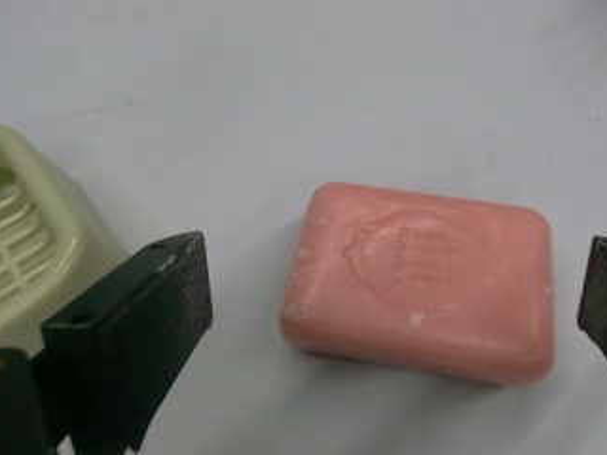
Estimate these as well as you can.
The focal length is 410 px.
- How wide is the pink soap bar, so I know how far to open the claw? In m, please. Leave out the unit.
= 0.073
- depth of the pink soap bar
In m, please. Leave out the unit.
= 0.115
